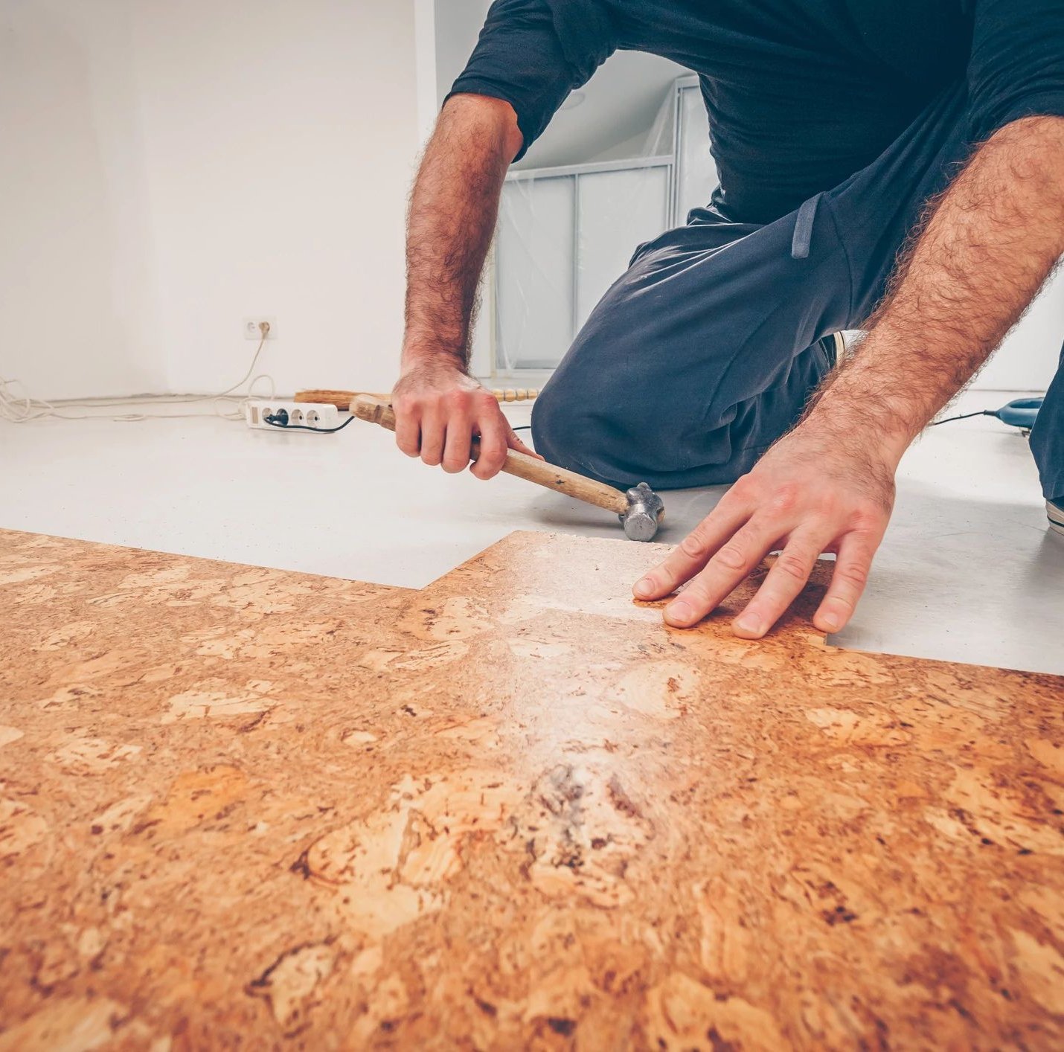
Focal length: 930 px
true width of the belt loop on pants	0.016 m.
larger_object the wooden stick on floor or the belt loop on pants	The wooden stick on floor.
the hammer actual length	0.278 m.
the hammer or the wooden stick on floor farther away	The wooden stick on floor.
